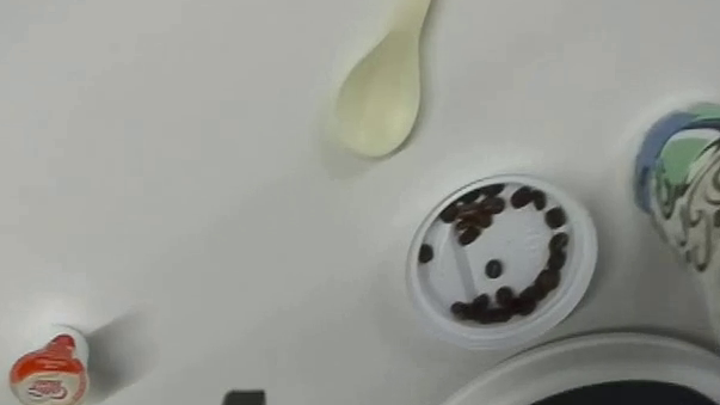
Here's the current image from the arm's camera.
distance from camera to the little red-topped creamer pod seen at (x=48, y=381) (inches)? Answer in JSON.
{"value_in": 15.4}

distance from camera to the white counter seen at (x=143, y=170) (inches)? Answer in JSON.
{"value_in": 15.0}

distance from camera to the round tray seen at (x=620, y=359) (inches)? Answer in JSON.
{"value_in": 17.2}

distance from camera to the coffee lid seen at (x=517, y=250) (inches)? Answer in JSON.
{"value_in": 16.7}

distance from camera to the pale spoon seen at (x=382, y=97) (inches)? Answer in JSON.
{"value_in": 14.5}

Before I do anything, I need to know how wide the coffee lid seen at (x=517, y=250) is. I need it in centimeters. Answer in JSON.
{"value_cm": 8.8}

